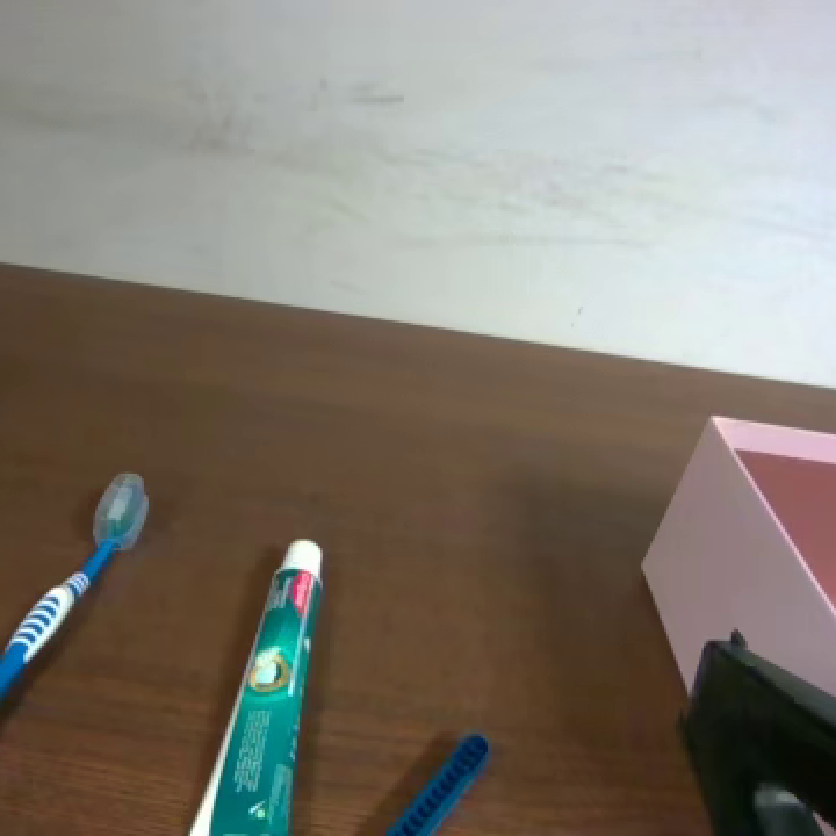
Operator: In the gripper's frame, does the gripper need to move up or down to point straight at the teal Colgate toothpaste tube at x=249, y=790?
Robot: down
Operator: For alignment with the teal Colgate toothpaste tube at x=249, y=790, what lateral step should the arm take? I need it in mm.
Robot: 27 mm to the left
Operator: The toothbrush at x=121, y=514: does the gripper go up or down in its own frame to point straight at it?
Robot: down
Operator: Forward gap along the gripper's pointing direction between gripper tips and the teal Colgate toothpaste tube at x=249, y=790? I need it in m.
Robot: 0.10 m
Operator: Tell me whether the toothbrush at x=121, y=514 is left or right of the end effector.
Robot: left
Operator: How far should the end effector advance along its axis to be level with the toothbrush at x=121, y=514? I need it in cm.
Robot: 22 cm
